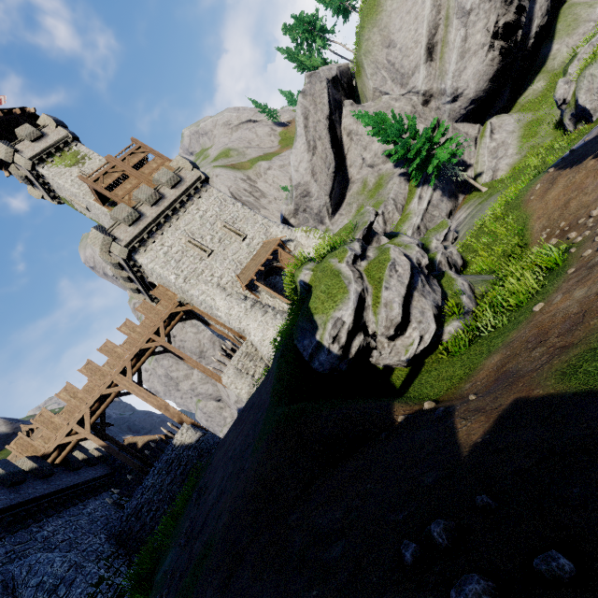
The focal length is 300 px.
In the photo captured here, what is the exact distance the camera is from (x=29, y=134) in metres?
29.4

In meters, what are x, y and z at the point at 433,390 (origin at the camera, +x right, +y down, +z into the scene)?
(3.81, 2.59, 8.49)

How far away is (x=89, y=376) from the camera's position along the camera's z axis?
22797 mm

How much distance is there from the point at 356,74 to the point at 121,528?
161 ft

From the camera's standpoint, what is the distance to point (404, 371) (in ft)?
33.9

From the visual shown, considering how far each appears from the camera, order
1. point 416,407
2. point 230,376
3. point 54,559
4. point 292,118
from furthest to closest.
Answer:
1. point 292,118
2. point 230,376
3. point 54,559
4. point 416,407

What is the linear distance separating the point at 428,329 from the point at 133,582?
16.6 m

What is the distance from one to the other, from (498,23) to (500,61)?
2.83 meters

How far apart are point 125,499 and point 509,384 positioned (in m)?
30.8

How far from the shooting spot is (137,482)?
2041cm

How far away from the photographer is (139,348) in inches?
957

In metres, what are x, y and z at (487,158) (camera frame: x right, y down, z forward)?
(18.44, -13.77, 29.28)

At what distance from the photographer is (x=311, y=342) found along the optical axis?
33.5 feet

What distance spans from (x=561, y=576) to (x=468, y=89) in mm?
37041

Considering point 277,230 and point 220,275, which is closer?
point 220,275

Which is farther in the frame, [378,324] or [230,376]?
[230,376]

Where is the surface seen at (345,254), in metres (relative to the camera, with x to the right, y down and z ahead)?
(1.77, -1.70, 11.47)

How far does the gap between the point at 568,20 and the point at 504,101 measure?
9.30 m

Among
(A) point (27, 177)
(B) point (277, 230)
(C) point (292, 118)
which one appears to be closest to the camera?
(B) point (277, 230)

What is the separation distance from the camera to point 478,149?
2988 cm

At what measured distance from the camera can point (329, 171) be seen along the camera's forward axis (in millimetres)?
33375

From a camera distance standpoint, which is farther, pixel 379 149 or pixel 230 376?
pixel 379 149

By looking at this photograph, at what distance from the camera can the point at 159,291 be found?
86.8 ft
